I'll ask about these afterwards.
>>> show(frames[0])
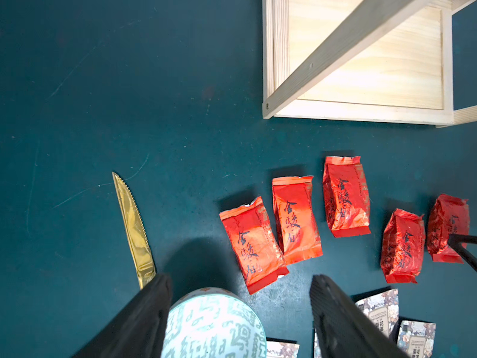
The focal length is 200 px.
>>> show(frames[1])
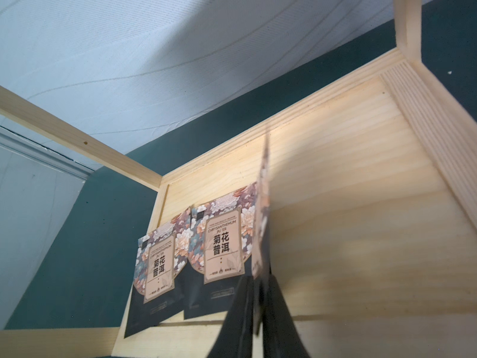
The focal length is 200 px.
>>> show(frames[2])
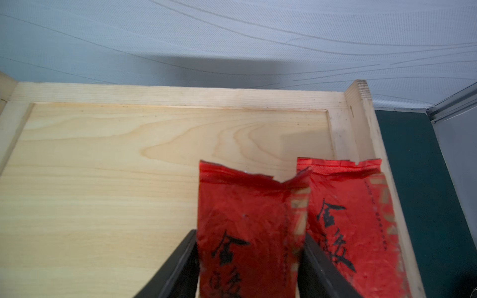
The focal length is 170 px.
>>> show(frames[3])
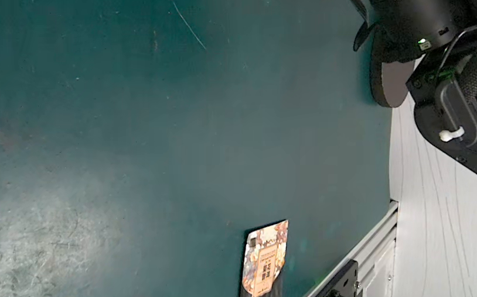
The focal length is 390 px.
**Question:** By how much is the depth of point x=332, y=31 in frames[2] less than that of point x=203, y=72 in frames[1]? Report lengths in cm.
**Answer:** 7

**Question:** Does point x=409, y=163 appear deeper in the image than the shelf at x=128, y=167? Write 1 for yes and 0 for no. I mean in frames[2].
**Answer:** 1

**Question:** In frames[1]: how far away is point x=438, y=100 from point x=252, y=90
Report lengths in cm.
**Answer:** 24

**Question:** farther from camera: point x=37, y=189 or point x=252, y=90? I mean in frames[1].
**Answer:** point x=37, y=189

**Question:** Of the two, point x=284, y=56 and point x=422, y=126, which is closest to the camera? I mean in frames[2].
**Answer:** point x=284, y=56

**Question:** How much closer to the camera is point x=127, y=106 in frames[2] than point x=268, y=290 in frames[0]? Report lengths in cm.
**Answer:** 12

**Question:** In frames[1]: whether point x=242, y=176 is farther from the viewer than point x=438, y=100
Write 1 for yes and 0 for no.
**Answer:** 1

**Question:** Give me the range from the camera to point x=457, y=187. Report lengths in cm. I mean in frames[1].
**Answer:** 9

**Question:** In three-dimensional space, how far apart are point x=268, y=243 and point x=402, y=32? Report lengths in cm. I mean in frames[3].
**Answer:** 24

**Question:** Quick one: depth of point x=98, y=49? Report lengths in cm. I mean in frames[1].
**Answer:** 32

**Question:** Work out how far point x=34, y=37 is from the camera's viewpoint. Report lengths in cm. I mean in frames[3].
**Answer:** 20

